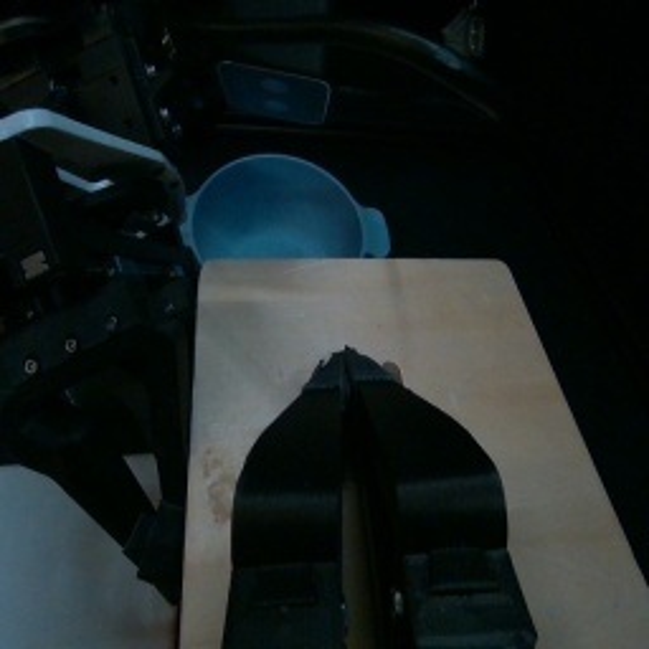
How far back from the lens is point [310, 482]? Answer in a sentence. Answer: The depth is 7.6cm.
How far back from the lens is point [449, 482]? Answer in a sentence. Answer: The depth is 7.4cm.
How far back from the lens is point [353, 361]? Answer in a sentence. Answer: The depth is 12.8cm.
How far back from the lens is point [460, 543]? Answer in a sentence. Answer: The depth is 7.2cm.
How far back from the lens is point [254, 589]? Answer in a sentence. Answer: The depth is 7.0cm.
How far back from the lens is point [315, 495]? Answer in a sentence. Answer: The depth is 7.4cm.
